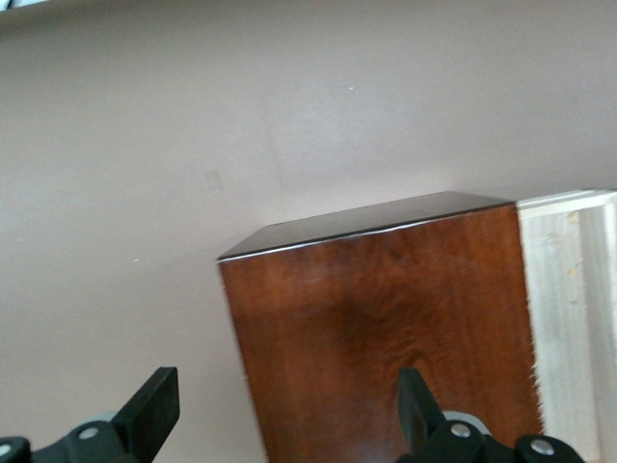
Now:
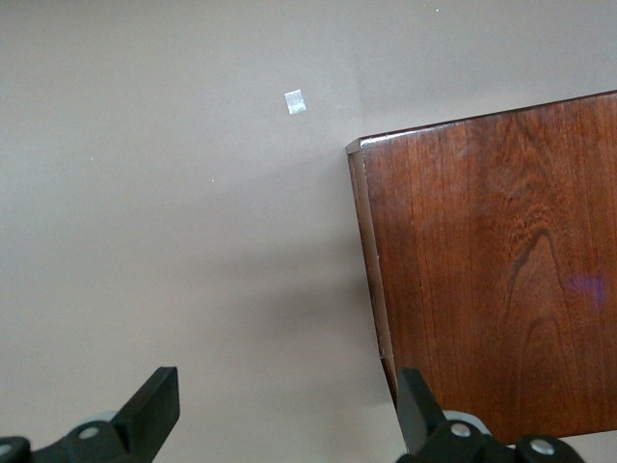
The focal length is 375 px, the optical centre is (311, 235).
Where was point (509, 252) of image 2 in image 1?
[384, 374]
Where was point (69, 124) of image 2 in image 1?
out of view
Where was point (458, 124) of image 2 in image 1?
[316, 244]
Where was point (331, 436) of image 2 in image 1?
out of view
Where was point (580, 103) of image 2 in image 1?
[448, 221]
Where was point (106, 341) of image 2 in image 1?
[38, 417]
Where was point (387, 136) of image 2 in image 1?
[243, 256]
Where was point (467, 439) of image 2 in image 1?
on the gripper
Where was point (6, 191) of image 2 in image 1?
out of view
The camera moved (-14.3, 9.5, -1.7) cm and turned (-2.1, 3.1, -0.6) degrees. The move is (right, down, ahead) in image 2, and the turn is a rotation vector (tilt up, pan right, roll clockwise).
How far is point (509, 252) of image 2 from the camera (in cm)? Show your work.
In image 1: (384, 374)
Lens distortion: small
Without the rotation = (384, 374) rotated by (2.1, -3.1, 0.6) degrees = (361, 358)
Parallax in x = 361 − 509 = -148 px
Pixels from centre = 361 − 311 = 50 px
Depth = (focal length × move right − pixels from centre × move ahead) ÷ parallax = (375 × (-14.3) − 50 × (-1.7)) ÷ (-148) = (-5362.5 − (-85)) ÷ (-148) = -5277.5 ÷ (-148) = 35.7 cm
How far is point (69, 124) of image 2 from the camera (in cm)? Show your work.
In image 1: out of view, so can't triangulate
Depth ≈ 54.0 cm
